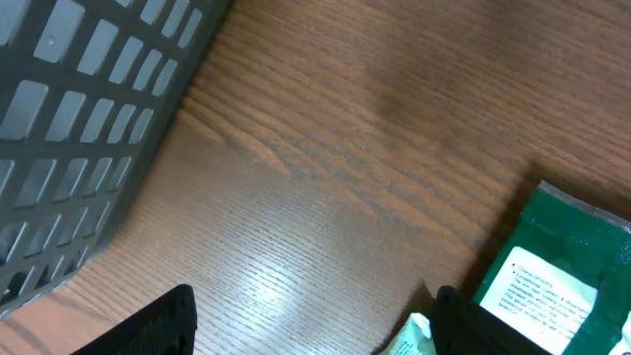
<question>Suppose the green package at (565, 287) is slid to the right in the camera's view while the gripper stays still. Relative to the gripper, is the green package at (565, 287) moving toward it or away from it?</question>
<answer>Away from it.</answer>
<question>Should a centred tool travel away from or towards the right side of the frame to grab the green package at (565, 287)?</question>
<answer>Towards.</answer>
